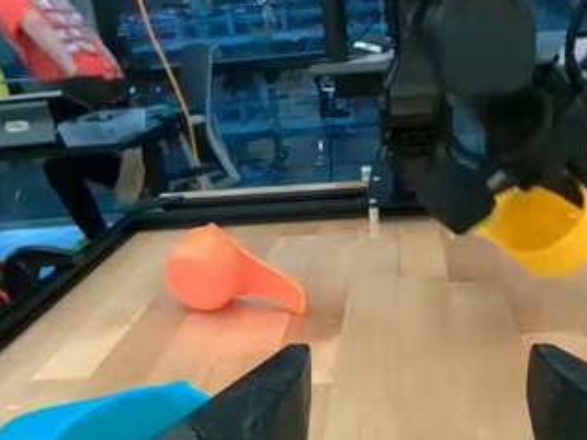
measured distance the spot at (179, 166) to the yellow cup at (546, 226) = 7.3 ft
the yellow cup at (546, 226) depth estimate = 1.5 ft
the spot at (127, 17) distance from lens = 11.8 ft
